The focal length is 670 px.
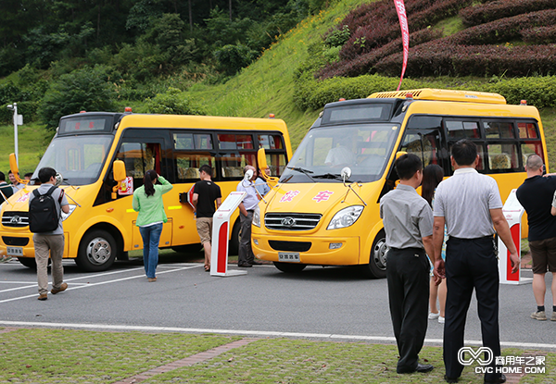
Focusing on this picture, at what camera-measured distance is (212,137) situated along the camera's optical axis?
15.0m

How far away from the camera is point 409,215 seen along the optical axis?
5.55 metres

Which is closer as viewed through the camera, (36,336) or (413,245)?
(413,245)

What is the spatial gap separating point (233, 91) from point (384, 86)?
49.4 ft

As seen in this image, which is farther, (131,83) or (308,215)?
(131,83)

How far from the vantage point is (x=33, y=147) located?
4584 centimetres

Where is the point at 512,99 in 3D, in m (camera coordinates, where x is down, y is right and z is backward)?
(-2.82, 7.14, -20.31)

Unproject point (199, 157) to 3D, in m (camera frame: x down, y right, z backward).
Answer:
(-0.76, -1.73, -14.73)

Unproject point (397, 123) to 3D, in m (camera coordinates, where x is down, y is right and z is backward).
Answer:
(-1.20, 2.09, -11.73)

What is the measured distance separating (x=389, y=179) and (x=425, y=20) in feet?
60.7

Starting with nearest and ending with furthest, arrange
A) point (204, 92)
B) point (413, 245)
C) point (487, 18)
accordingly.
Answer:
point (413, 245) → point (487, 18) → point (204, 92)

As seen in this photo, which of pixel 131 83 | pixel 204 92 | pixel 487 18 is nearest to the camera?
pixel 487 18

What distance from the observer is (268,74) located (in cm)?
3519

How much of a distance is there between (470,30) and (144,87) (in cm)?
3710

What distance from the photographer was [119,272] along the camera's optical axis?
12953 mm

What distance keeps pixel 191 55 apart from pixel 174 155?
4773 centimetres

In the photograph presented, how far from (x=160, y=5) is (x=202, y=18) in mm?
4693

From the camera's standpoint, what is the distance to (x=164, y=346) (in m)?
6.51

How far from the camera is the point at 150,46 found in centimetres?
6262

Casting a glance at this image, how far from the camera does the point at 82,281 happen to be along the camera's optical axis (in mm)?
11727

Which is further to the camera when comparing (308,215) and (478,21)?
(478,21)

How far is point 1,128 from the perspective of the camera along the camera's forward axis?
5297cm

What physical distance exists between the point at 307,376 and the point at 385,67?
20966 mm
